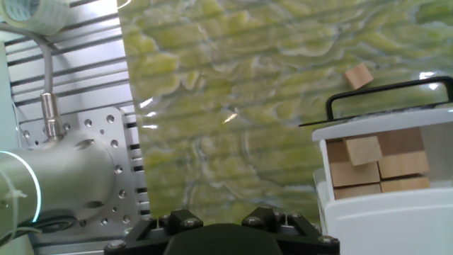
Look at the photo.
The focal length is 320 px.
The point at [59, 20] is 1.6 centimetres above the table.
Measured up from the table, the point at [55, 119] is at 4.6 centimetres.
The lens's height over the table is 53.3 centimetres.
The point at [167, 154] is 0.0 centimetres above the table.
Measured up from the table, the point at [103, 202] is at 2.4 centimetres.
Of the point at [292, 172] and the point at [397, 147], the point at [292, 172] is lower.
